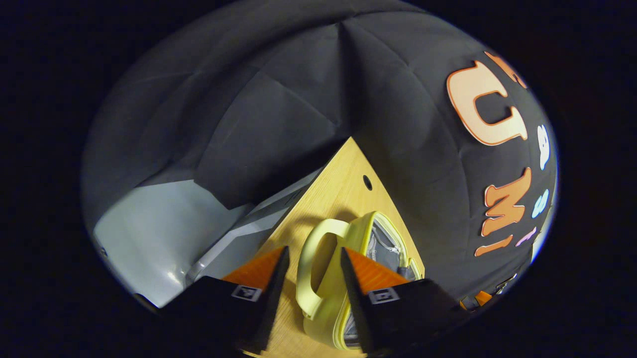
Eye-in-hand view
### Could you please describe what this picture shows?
A fisheye view shows a gripper with two orange-padded fingers over a pale yellow case with a handle on a wooden surface, with dark fabric and large letters behind it.

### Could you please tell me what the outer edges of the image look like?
Black, with a fisheye border

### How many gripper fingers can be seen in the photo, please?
There are two gripper fingers.

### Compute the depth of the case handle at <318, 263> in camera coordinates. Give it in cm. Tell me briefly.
That's 18.6 centimeters.

